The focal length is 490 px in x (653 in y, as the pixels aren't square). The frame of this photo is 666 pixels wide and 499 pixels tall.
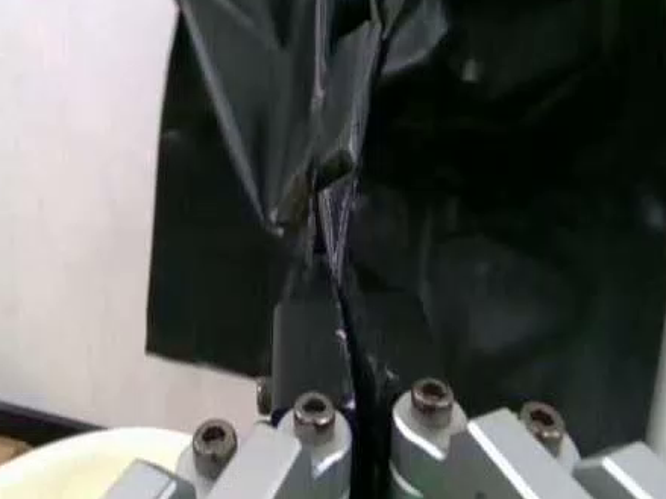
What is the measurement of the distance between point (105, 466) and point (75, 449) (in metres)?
0.021

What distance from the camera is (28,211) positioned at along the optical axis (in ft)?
1.914

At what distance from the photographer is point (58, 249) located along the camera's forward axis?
588 mm

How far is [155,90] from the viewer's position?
19.41 inches

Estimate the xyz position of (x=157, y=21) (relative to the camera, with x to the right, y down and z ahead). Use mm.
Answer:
(-173, -167, 474)

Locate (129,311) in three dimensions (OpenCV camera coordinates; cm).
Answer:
(-25.2, 5.8, 58.7)

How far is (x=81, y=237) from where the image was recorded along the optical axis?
0.573m

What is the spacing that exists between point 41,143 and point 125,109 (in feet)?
0.418

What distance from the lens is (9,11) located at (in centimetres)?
51.1

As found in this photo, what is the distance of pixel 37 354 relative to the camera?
653 mm

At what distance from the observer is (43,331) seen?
0.636 metres

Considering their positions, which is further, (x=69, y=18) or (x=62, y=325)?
(x=62, y=325)

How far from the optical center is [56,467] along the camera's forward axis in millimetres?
296

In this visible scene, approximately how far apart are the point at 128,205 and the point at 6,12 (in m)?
0.203

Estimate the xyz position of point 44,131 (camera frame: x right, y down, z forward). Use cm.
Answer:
(-33.3, -10.3, 54.3)

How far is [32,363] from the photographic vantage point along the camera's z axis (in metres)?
0.661

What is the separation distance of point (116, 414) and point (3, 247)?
223 mm

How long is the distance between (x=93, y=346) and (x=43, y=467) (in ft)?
1.159

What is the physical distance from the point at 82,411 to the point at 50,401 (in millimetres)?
57

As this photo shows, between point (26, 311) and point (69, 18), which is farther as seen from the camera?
point (26, 311)
